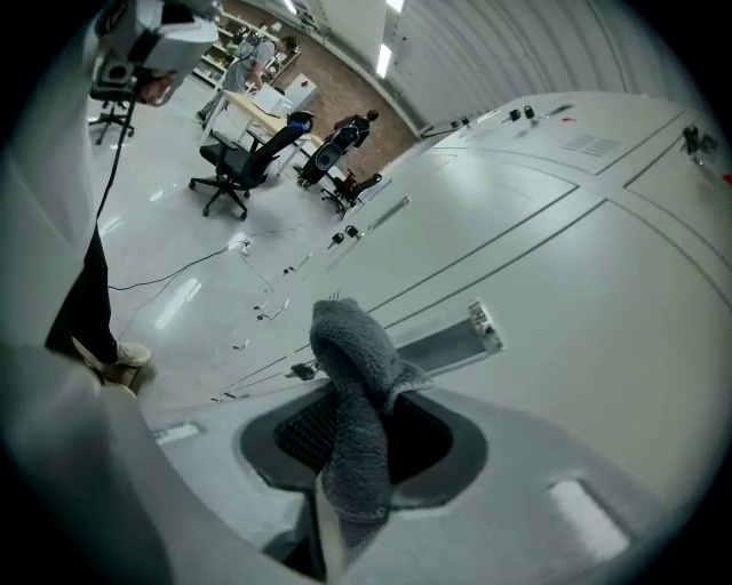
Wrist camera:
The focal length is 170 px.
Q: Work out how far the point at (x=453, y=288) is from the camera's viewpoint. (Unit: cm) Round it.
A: The depth is 14 centimeters.
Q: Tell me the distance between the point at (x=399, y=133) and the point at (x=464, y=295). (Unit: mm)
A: Around 5483 millimeters, point to point.
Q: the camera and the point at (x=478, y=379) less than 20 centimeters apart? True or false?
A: true
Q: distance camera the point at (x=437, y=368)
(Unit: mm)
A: 107 millimeters, roughly.
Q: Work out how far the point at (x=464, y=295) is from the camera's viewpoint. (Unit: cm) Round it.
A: It's about 12 centimeters away.
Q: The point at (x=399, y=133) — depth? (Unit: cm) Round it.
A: 356 centimeters from the camera.
